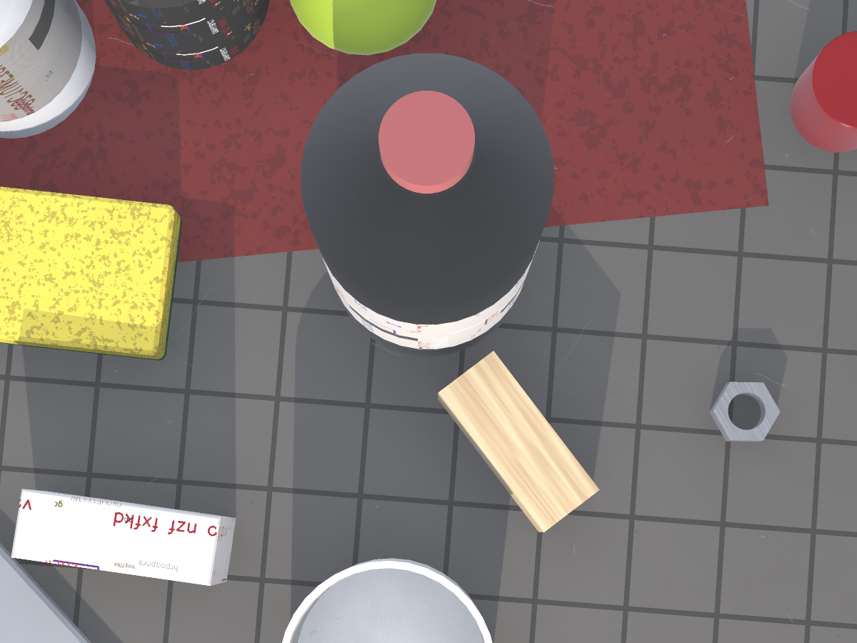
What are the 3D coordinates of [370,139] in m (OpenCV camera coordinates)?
(-0.019, -0.059, 0.718)

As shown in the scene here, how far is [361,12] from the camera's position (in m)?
0.95

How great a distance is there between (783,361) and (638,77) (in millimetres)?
144

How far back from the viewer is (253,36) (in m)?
1.00

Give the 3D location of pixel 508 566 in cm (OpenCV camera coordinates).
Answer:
(3.5, 10.9, 98.3)

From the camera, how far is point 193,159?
1000mm

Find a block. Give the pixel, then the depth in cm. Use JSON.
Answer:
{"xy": [517, 442], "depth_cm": 94.1}

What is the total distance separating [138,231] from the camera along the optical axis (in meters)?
0.96

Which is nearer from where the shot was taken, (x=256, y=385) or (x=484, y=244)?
(x=484, y=244)

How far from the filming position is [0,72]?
34.62 inches

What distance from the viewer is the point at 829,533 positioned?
0.98 meters

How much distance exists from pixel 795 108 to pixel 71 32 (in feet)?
1.05

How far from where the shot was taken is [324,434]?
3.243 feet

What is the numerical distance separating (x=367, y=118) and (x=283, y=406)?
286 millimetres

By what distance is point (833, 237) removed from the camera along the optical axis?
99.6 cm

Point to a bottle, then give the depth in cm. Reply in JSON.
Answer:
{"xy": [427, 199], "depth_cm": 70.8}

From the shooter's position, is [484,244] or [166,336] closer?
[484,244]
